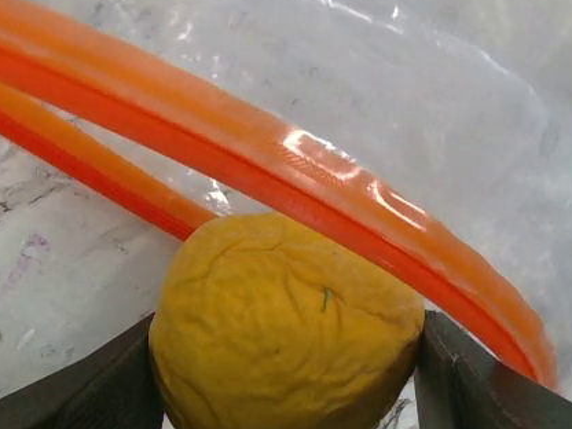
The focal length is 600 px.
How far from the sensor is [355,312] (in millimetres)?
114

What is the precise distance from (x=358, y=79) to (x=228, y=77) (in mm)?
40

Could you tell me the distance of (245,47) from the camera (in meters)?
0.170

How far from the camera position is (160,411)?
133 mm

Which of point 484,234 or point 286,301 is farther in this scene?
point 484,234

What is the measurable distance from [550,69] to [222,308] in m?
0.156

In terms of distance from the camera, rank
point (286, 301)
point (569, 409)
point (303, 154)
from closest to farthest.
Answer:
point (569, 409), point (286, 301), point (303, 154)

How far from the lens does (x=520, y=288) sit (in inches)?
8.63

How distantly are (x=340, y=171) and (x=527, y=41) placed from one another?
0.084 m

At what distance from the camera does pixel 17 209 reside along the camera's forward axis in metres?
0.160

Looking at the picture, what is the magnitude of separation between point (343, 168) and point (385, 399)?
7.7 centimetres

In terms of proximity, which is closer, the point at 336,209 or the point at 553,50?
the point at 336,209

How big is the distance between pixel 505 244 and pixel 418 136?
0.055 m

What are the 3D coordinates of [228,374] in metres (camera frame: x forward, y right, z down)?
(0.110, -0.010, 0.030)

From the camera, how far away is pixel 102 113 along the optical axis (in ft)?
0.501

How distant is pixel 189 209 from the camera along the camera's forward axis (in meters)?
0.171

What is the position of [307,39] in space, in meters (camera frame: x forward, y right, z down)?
(0.176, 0.006, -0.050)

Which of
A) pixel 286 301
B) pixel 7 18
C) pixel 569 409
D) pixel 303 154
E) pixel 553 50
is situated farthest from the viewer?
pixel 553 50

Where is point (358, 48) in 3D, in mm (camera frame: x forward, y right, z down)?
(181, 22, -49)

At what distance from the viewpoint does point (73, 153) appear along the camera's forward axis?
161 millimetres

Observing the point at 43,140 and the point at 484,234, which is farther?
the point at 484,234

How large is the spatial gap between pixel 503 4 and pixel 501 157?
0.164 feet

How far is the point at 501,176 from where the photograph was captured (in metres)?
0.207
